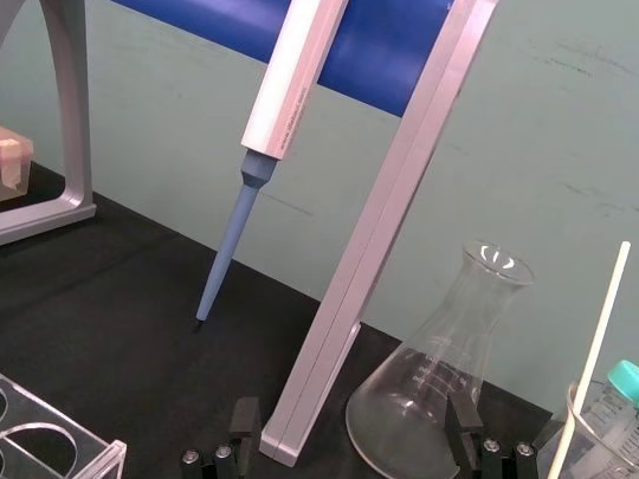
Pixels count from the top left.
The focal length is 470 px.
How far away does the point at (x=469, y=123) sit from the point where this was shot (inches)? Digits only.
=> 23.1
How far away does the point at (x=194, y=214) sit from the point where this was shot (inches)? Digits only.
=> 31.2
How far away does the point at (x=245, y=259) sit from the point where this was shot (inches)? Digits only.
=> 30.8
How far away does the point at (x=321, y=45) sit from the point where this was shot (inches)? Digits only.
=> 9.2
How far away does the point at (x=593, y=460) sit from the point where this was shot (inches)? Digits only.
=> 9.3
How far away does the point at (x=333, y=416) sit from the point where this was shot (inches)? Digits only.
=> 12.6
